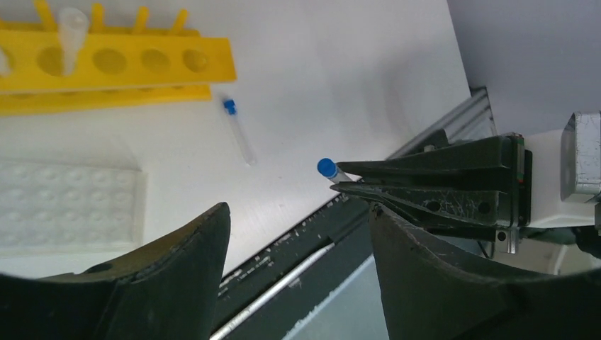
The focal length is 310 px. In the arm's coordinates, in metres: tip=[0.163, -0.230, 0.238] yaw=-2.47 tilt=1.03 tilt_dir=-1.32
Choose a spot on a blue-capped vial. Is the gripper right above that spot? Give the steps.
Blue-capped vial: at (328, 169)
Going straight down, the gripper lands at: (184, 190)
Gap right in the picture ≈ 0.058 m
Gap up in the picture ≈ 0.019 m
Picture right, in the arm's axes = (cos(yaw), sin(yaw)) = (cos(-2.47), sin(-2.47)) = (-0.783, -0.622)
Picture up, in the arm's axes = (-sin(yaw), cos(yaw)) = (0.622, -0.783)
Move = gap right × picture right + gap up × picture up = 0.058 × (-0.783, -0.622) + 0.019 × (0.622, -0.783) = (-0.034, -0.051) m
Target = tip + move = (0.163, -0.230) + (-0.034, -0.051) = (0.129, -0.281) m
Length of the move = √((-0.034)² + (-0.051)²) = 0.061 m
Lined up (within 0.02 m)? 0.061 ≥ 0.02, so no
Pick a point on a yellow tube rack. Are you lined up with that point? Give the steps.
Yellow tube rack: at (25, 103)
Going straight down, the gripper lands at: (184, 190)
Gap right in the picture ≈ -0.132 m
Gap up in the picture ≈ 0.078 m
Picture right, in the arm's axes = (cos(yaw), sin(yaw)) = (cos(-2.47), sin(-2.47)) = (-0.783, -0.622)
Picture up, in the arm's axes = (-sin(yaw), cos(yaw)) = (0.622, -0.783)
Move = gap right × picture right + gap up × picture up = -0.132 × (-0.783, -0.622) + 0.078 × (0.622, -0.783) = (0.152, 0.021) m
Target = tip + move = (0.163, -0.230) + (0.152, 0.021) = (0.315, -0.209) m
Length of the move = √(0.152² + 0.021²) = 0.153 m
Lined up (within 0.02 m)? 0.153 ≥ 0.02, so no
